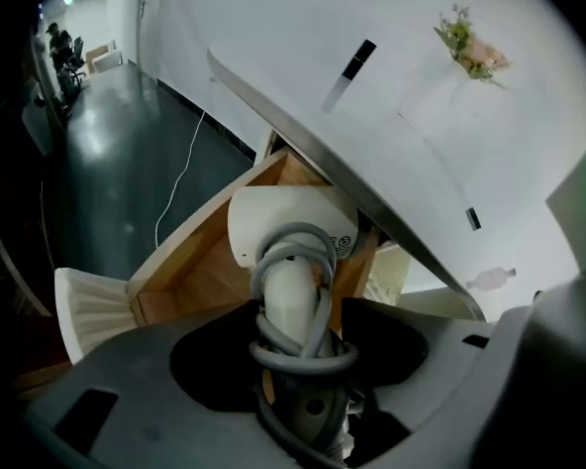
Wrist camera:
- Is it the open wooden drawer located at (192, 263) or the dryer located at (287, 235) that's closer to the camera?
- the dryer
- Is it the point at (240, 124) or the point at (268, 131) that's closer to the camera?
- the point at (268, 131)
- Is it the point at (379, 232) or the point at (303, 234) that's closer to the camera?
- the point at (303, 234)
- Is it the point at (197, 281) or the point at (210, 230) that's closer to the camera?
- the point at (210, 230)
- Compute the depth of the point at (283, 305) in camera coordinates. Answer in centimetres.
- 8.1 cm
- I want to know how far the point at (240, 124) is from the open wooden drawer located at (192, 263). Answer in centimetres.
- 97.2 cm
